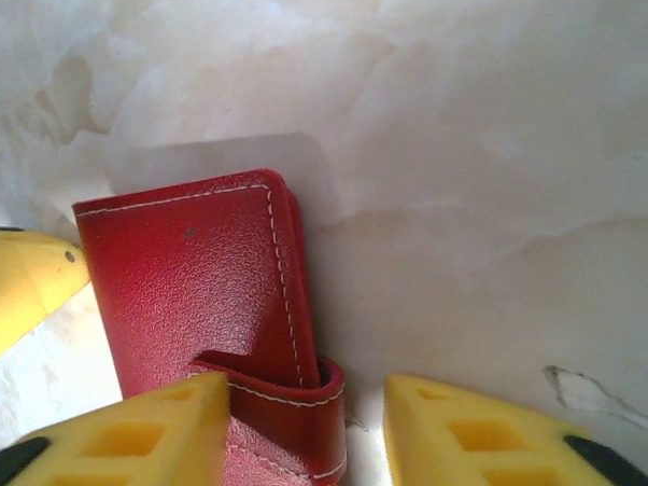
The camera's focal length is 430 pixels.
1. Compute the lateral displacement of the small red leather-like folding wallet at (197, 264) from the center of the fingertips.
Looks like 1.0 in left.
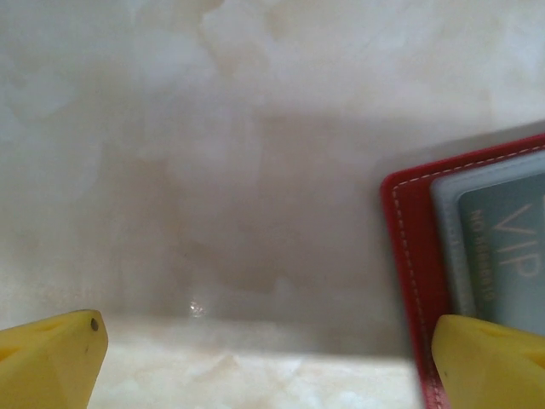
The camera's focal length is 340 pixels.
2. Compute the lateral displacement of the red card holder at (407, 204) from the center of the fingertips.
Looks like 1.5 in right.
